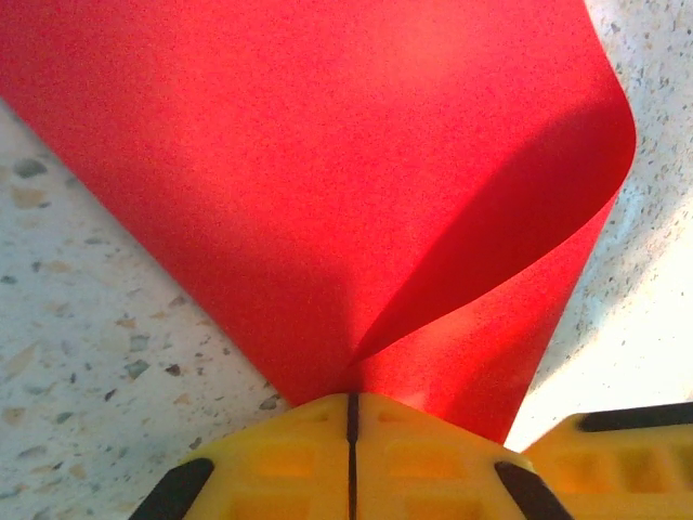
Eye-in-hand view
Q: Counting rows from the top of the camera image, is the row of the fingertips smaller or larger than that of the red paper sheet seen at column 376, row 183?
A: larger
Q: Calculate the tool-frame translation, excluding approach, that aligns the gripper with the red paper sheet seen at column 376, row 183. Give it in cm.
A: 0.4 right, 5.0 up
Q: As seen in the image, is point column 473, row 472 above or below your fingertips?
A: below
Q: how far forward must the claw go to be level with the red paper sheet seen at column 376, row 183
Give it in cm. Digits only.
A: 0.8
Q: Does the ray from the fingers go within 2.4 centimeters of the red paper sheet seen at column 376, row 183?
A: no
